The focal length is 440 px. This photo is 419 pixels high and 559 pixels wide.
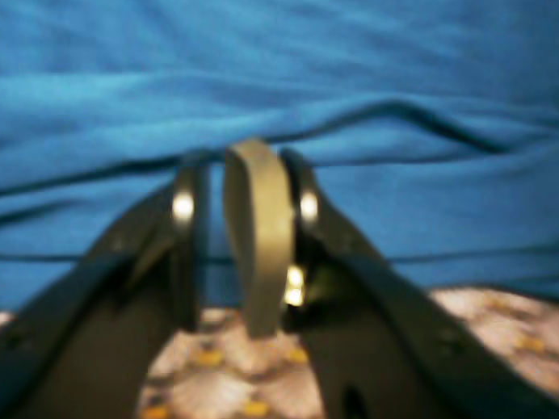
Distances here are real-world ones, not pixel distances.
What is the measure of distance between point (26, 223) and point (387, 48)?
167 mm

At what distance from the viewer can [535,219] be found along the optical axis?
8.23 inches

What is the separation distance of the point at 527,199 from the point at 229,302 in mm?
142

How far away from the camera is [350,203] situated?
182 millimetres

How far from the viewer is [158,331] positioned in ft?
0.304

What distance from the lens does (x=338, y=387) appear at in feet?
0.280

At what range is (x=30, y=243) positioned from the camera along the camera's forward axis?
13.8 cm

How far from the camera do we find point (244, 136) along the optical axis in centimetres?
15.8

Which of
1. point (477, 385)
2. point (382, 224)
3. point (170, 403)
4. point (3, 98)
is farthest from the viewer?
point (382, 224)

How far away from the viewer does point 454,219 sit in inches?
7.72

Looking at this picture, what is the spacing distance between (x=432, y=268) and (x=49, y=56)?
0.172m

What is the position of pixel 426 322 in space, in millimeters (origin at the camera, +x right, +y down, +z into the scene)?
(21, 17, 68)

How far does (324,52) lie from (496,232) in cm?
10.9

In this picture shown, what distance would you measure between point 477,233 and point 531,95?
84 millimetres

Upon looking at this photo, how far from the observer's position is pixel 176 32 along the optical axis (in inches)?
6.58

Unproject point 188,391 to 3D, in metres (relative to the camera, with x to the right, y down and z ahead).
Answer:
(-0.034, 0.068, 0.161)

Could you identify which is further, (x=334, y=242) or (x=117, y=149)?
(x=117, y=149)

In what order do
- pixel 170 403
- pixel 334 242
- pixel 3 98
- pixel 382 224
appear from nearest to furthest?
pixel 334 242, pixel 3 98, pixel 170 403, pixel 382 224

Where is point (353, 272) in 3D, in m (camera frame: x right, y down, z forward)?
(0.012, 0.011, 0.078)

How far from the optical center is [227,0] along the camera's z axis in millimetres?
176

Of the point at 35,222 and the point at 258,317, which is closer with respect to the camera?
the point at 258,317

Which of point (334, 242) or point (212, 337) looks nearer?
point (334, 242)

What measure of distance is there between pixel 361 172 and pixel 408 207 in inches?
1.00
